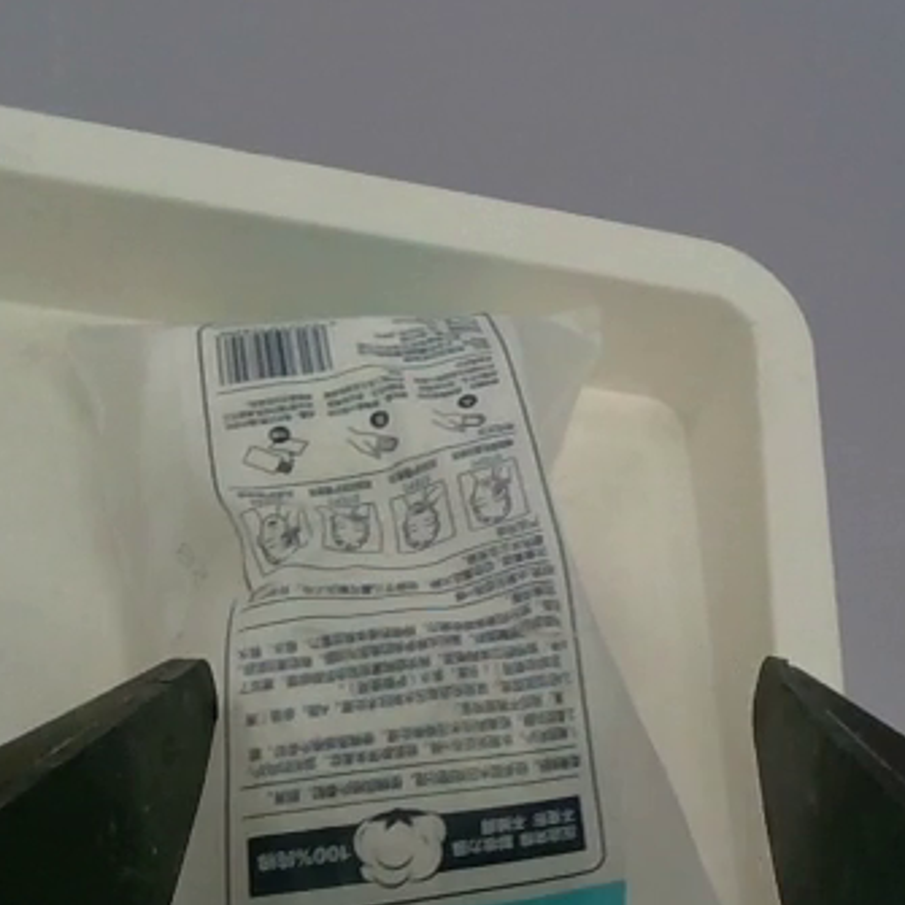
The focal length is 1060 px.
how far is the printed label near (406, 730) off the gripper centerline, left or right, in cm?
Left 1.0 cm
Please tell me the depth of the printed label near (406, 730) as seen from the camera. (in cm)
About 14.7 cm
